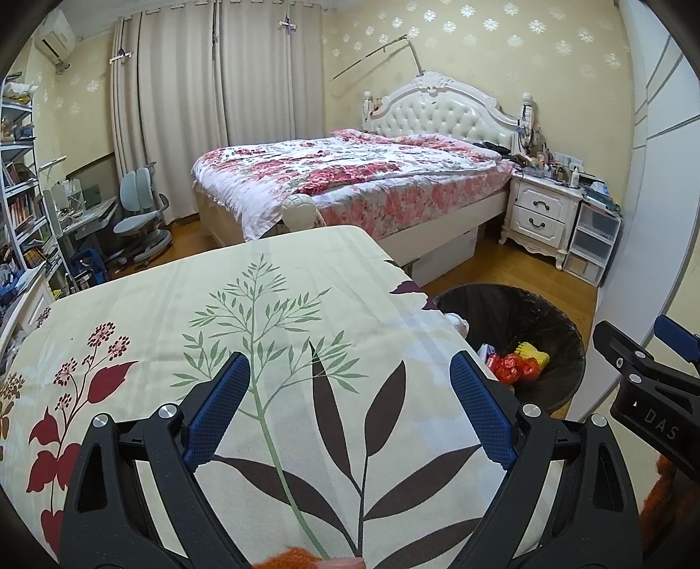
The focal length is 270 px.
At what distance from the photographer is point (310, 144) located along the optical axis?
208.6 cm

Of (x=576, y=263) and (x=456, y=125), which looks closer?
(x=576, y=263)

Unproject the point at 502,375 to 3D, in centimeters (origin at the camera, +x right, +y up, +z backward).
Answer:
(21.9, -13.4, -33.0)

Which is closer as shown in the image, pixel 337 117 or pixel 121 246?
pixel 121 246

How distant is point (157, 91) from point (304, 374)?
2996 mm

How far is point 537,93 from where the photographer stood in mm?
1328

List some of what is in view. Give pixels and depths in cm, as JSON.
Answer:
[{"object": "table", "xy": [284, 307], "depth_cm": 29.9}]

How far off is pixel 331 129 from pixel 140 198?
2406 mm

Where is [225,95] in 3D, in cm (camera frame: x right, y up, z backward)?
(-129.9, 194.3, -208.4)

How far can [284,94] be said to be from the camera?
247.9 centimetres

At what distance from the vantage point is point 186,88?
177.6cm

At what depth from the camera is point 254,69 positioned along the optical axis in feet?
6.917

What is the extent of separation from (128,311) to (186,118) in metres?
2.697

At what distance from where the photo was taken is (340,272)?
0.356 meters

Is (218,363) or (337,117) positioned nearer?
(218,363)

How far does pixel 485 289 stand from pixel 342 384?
34.1 cm

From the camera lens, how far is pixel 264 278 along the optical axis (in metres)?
0.349

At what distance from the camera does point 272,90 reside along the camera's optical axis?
2.368 metres
